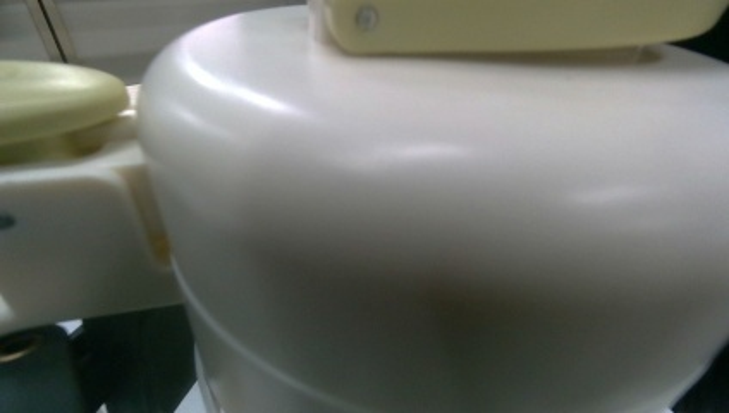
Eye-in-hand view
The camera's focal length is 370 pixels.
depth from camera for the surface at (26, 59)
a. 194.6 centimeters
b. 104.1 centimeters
b

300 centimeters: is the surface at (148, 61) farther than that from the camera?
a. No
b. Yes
a

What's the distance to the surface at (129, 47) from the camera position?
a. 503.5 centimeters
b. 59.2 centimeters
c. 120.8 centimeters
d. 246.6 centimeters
c

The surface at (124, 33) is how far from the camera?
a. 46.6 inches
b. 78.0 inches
a

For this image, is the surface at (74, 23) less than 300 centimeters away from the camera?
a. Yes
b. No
a

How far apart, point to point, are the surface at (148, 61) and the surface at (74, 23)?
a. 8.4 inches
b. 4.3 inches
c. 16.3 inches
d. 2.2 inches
a

